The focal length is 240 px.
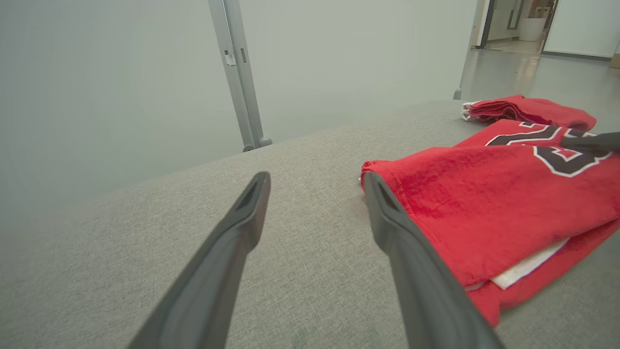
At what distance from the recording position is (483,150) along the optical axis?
0.776 feet

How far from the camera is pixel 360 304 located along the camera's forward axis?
170 mm

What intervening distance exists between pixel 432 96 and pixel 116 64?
3.666 feet

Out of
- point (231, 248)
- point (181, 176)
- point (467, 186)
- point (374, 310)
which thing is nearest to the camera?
point (231, 248)

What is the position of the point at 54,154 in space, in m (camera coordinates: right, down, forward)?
(-0.596, -0.026, 0.514)

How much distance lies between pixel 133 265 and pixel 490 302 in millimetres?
294

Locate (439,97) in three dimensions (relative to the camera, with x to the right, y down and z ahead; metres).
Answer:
(0.585, -0.314, 1.073)

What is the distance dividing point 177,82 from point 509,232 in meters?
0.681

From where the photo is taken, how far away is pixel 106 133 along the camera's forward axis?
0.547 metres

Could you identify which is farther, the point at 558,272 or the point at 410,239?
the point at 558,272

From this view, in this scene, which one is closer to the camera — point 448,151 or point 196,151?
point 448,151

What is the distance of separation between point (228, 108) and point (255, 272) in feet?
1.833

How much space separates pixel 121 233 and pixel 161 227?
4.4 centimetres

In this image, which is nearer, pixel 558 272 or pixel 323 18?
pixel 558 272

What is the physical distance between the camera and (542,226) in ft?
0.619

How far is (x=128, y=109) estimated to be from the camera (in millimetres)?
550

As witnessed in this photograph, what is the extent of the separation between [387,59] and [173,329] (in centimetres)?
95.8

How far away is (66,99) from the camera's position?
48.6 centimetres

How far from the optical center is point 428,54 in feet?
3.058

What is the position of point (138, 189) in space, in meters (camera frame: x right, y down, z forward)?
(-0.251, 0.034, 0.335)

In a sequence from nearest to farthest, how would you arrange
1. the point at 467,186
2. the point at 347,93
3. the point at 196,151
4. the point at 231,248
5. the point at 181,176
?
the point at 231,248 < the point at 467,186 < the point at 181,176 < the point at 196,151 < the point at 347,93

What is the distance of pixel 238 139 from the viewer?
0.709m

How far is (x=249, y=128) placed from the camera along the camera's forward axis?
2.348 feet
